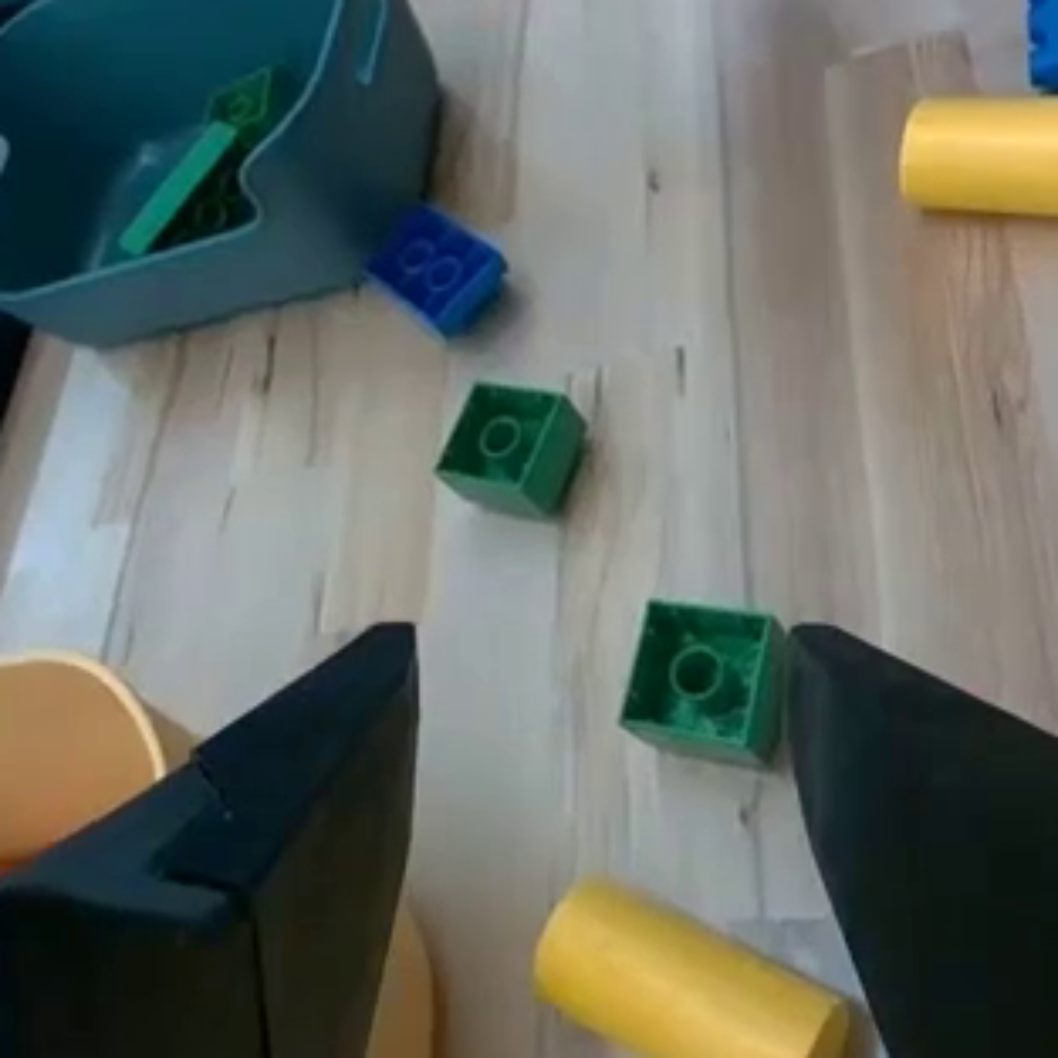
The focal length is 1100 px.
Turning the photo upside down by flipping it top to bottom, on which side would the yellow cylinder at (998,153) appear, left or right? right
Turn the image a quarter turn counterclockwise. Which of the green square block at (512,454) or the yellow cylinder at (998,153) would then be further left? the yellow cylinder
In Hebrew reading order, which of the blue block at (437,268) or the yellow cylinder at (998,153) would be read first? the yellow cylinder
